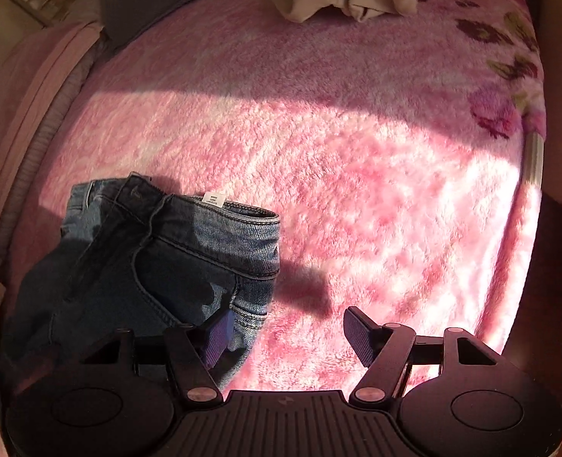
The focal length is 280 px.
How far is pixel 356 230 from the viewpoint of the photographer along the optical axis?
189 mm

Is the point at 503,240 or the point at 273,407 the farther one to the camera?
the point at 503,240

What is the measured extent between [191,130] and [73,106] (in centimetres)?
50.6

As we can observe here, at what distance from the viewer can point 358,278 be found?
0.588 ft

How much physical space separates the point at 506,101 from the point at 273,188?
0.220 meters

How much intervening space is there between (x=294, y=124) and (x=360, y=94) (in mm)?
65

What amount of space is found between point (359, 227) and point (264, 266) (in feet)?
0.234

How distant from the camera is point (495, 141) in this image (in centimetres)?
16.6

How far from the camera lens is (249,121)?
0.861 feet

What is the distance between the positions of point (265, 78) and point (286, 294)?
0.735 ft

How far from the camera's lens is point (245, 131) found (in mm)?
260

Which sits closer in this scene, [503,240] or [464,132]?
[503,240]

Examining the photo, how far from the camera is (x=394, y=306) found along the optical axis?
6.52 inches

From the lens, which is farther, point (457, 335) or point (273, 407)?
point (457, 335)

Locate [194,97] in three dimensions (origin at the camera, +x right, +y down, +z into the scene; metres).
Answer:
(-0.107, -0.163, 0.316)

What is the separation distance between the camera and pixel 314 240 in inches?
7.82

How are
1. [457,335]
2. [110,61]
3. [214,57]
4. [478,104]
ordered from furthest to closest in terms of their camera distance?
[110,61], [214,57], [478,104], [457,335]

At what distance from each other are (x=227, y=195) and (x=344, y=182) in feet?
0.331

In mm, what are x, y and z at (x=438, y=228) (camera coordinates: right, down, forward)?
(105, -1, 169)

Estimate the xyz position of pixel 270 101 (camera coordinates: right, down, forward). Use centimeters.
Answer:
(-1.1, -12.6, 26.1)

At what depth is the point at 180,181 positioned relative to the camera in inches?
10.82

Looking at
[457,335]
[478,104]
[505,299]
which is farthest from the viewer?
[478,104]

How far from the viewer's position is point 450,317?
150 millimetres
